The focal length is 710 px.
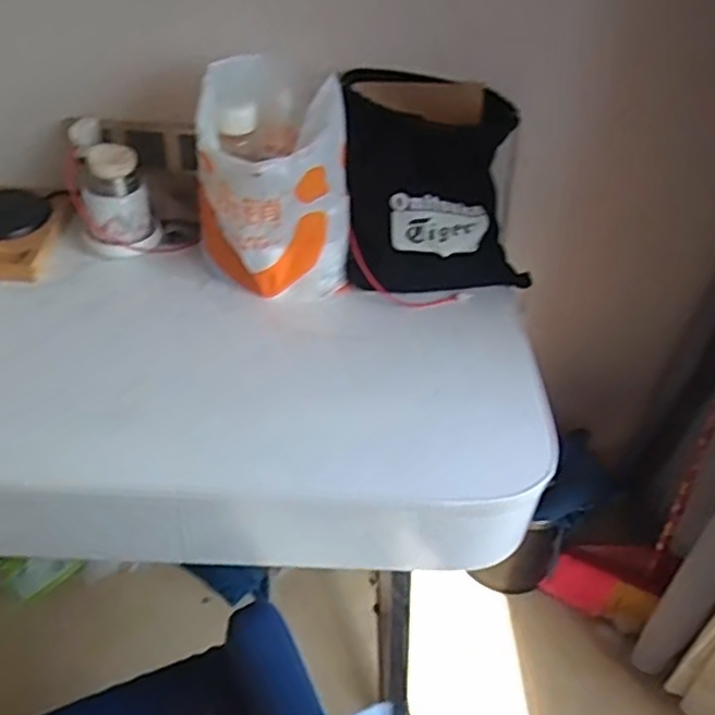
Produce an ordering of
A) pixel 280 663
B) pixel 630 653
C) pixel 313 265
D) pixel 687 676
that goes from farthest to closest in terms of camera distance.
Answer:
pixel 630 653 → pixel 687 676 → pixel 313 265 → pixel 280 663

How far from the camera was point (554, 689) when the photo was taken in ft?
4.647

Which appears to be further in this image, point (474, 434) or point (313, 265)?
point (313, 265)

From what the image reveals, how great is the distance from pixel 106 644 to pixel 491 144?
1235mm

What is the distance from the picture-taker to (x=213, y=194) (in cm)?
99.2

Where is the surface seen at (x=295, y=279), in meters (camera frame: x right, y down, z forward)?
(-0.093, -0.118, 1.071)

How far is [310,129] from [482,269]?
1.143 feet

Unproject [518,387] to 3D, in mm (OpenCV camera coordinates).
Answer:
(224, 42, 984)

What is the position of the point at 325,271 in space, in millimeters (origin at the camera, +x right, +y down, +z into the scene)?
(-49, -131, 1079)

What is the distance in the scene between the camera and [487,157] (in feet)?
3.563

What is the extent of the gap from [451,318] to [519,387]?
15.0 cm

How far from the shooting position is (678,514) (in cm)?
139.3

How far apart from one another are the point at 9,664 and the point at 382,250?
1.129 metres

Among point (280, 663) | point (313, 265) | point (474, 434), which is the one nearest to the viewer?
point (280, 663)

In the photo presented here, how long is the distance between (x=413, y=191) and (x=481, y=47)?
585 mm

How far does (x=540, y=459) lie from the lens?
882 millimetres

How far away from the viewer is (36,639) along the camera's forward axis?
1.442 meters

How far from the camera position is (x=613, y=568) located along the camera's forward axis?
4.814ft

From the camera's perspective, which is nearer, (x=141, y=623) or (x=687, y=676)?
(x=687, y=676)

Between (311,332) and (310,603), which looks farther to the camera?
(310,603)

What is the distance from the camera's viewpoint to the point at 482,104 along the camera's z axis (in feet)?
3.633

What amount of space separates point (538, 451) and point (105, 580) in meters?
1.031

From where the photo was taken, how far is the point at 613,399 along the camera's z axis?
4.692ft
